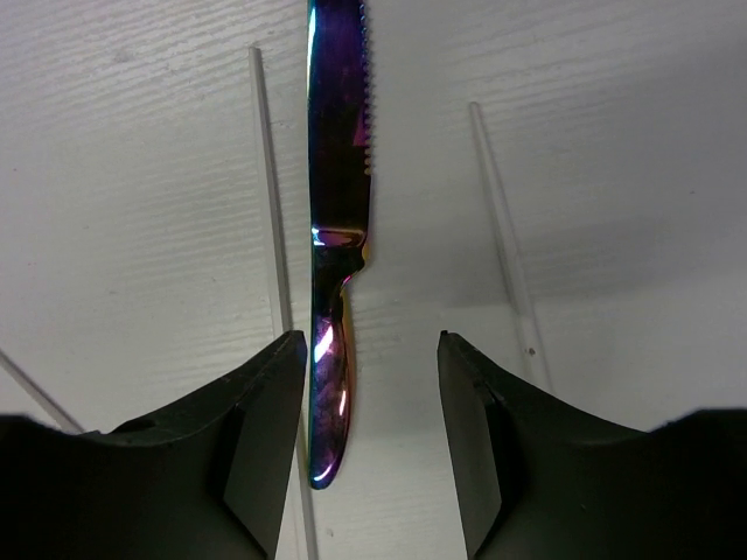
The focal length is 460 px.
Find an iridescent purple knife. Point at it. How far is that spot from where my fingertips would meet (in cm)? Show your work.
Where the fingertips would meet: pixel (369, 342), depth ≈ 14.9 cm
Iridescent purple knife: pixel (339, 67), depth ≈ 13.5 cm
Ahead = object depth − fingertip depth = 13.5 − 14.9 = -1.4 cm
Right of the fingertips ≈ -0.9 cm
Down from the fingertips ≈ -8.3 cm
Straight-line distance = √(ahead² + right² + down²) = √((-1.4)² + (-0.9)² + (-8.3)²) = 8.5 cm
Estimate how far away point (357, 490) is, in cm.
19.7
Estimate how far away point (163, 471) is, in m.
0.051
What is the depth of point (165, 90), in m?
0.143
